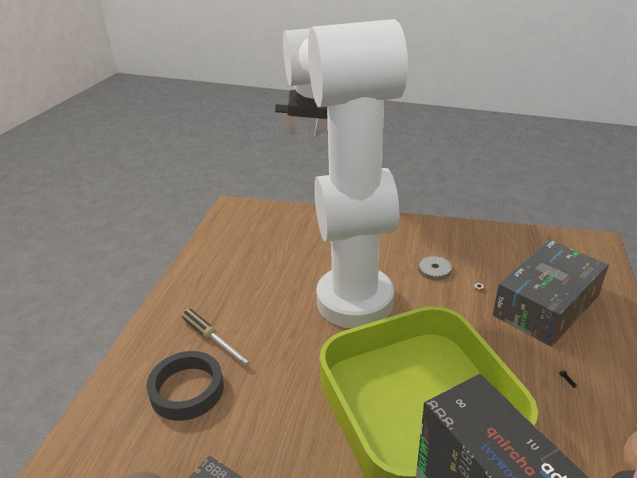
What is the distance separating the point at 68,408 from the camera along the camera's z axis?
2.450ft

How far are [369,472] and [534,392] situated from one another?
258mm

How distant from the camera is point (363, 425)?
0.70 metres

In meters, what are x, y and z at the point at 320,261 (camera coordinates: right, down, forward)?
(0.003, 0.040, 0.985)

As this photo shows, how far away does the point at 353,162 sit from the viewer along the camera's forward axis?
2.327 ft

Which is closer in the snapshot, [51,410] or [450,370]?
[450,370]

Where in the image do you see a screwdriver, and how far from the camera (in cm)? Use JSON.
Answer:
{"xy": [210, 333], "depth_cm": 83.0}

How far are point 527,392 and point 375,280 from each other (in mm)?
264

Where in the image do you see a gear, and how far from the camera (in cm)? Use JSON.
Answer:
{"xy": [439, 270], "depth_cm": 93.8}

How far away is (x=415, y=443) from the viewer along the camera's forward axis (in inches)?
26.81

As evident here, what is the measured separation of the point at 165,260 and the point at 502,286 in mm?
2016

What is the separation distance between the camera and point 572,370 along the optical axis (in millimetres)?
768

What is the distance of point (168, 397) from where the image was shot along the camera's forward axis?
75.6cm

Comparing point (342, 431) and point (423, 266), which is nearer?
point (342, 431)

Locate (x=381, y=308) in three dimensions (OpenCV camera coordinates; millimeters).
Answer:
(94, 103, 836)

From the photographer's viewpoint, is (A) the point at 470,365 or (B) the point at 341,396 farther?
(A) the point at 470,365

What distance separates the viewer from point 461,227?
1.05 m

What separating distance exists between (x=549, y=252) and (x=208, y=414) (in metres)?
0.56

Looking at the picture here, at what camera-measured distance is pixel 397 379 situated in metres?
0.76

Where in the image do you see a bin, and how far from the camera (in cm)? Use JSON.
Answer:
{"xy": [404, 378], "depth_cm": 76.2}
